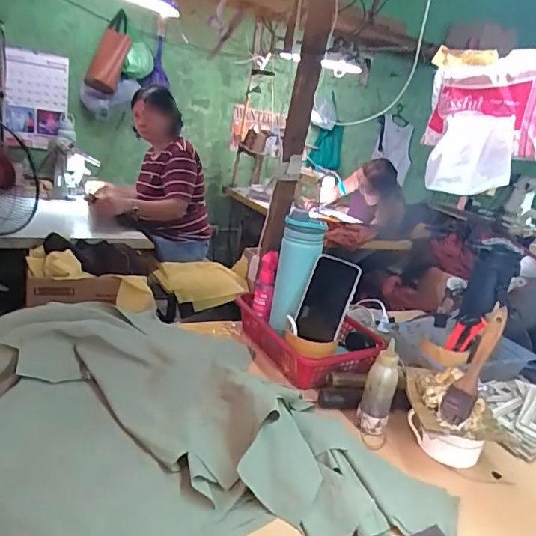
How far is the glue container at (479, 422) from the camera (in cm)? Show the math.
Edge pixels: (407, 367), (477, 461)
True span across the view ≈ 16.6 cm
Span in pixels = √((477 - 407)² + (461 - 367)²) = 117 px
Focal length ≈ 480 px
Depth = focal length × true span / span in pixels = 480 × 16.6 / 117 = 68.1 cm
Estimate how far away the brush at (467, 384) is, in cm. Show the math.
Edge pixels: (499, 307), (450, 424)
True span across the view ≈ 17.1 cm
Span in pixels = √((499 - 450)² + (424 - 307)²) = 127 px
Depth = focal length × true span / span in pixels = 480 × 17.1 / 127 = 64.6 cm
